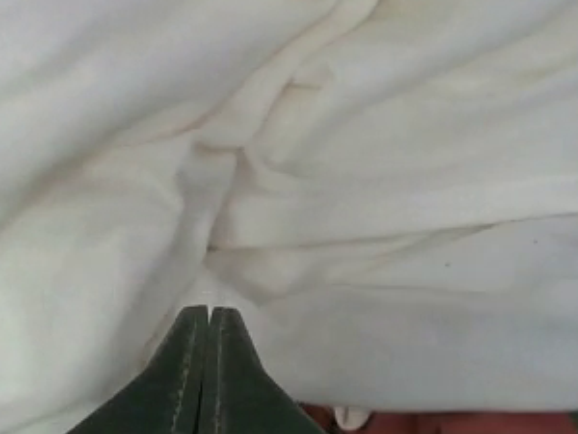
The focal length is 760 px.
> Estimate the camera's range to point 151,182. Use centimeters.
16.7
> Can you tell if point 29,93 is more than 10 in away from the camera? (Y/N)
N
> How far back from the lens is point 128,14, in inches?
6.2
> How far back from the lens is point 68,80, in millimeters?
153
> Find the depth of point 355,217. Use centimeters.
18.0
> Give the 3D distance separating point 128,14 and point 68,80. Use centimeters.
1.9
